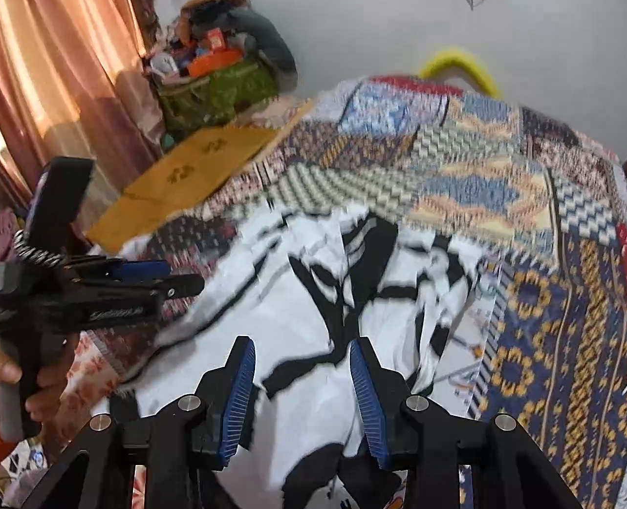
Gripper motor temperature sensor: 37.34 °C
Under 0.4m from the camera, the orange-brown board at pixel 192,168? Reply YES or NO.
NO
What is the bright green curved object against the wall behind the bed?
The curved object by the wall is yellow, not bright green, and it isn't clear what it is.
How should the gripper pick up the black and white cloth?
Pinch a raised fold of the cloth gently between the fingers and lift it slowly.
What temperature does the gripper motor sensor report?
The gripper motor sensor reports 37.34 °C.
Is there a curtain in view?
Yes, there is.
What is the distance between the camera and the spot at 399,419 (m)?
0.071m
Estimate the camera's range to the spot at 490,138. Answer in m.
0.479m
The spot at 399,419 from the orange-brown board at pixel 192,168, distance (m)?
0.767m
